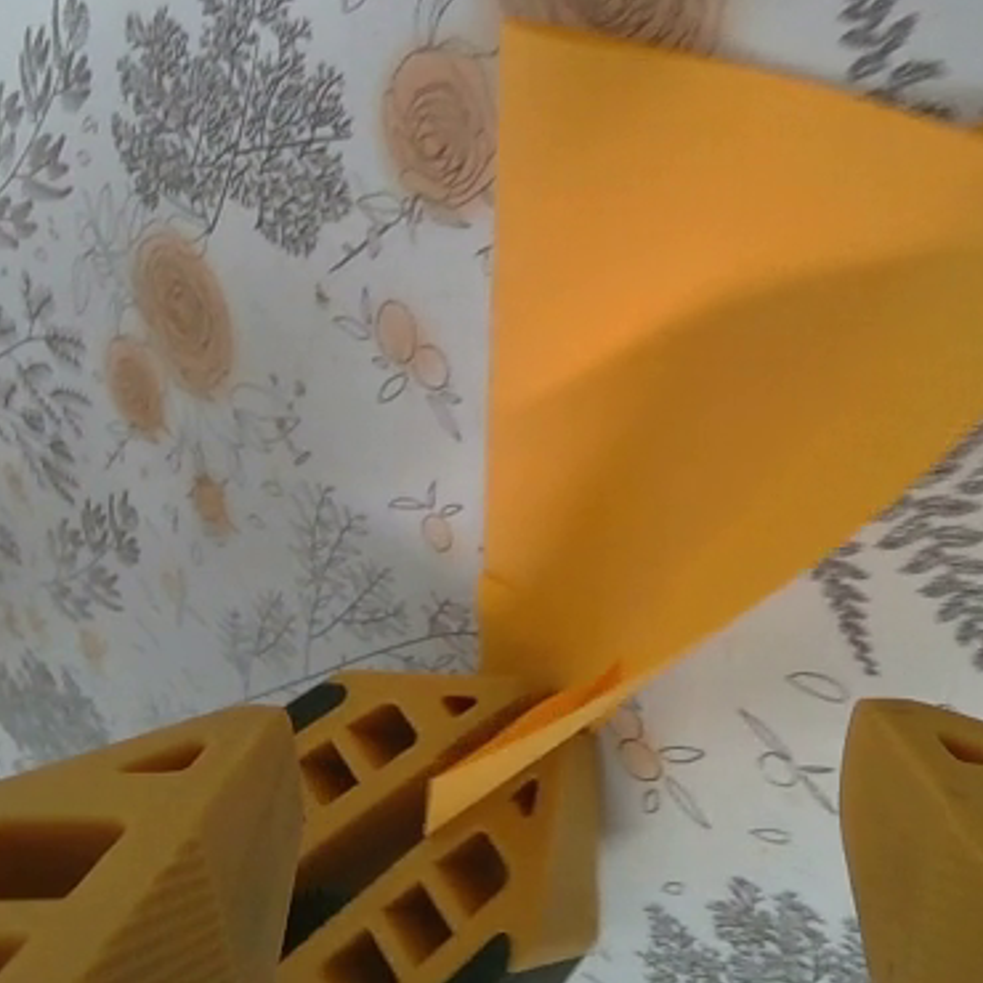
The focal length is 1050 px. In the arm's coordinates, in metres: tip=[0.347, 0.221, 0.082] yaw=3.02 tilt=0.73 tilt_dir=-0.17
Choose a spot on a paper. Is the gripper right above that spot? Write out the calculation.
Paper: pixel (771, 285)
Where the gripper would land: (901, 476)
Gap right in the picture ≈ -0.021 m
Gap up in the picture ≈ 0.023 m
Picture right, in the arm's axes = (cos(yaw), sin(yaw)) = (cos(3.02), sin(3.02)) = (-0.993, 0.121)
Picture up, in the arm's axes = (-sin(yaw), cos(yaw)) = (-0.121, -0.993)
Move = gap right × picture right + gap up × picture up = -0.021 × (-0.993, 0.121) + 0.023 × (-0.121, -0.993) = (0.018, -0.025) m
Goal = tip + move = (0.347, 0.221) + (0.018, -0.025) = (0.365, 0.196) m
Length of the move = √(0.018² + (-0.025)²) = 0.031 m
Lined up (within 0.02 m)? 0.031 ≥ 0.02, so no
